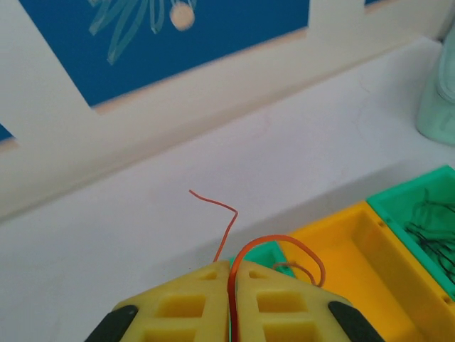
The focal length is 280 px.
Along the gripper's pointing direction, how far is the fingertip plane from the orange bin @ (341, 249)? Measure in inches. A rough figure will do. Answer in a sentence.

Counting only the direction the gripper points, the orange bin @ (341, 249) is ahead of the jaw tips by 9 inches.

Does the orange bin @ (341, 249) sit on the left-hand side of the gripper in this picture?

no

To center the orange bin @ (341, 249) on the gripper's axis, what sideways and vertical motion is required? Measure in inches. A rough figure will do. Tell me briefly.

The gripper should go 6 inches right and 7 inches down.

